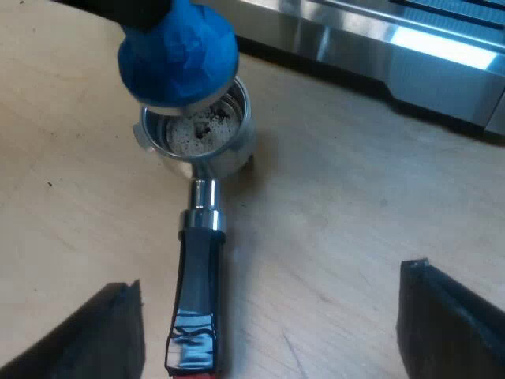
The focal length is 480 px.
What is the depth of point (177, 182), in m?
0.311
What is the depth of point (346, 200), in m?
0.292
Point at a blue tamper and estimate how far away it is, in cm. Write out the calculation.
Position in the image: (178, 52)
Opposite edges: (124, 85), (231, 26)
Apparent size = √((231 - 124)² + (85 - 26)²) = 122 px
Real size ≈ 5.0 cm
Depth = focal length · real size / apparent size = 480 · 5.0 / 122 = 19.7 cm
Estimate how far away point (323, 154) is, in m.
0.309
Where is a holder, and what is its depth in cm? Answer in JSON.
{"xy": [197, 237], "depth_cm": 25.2}
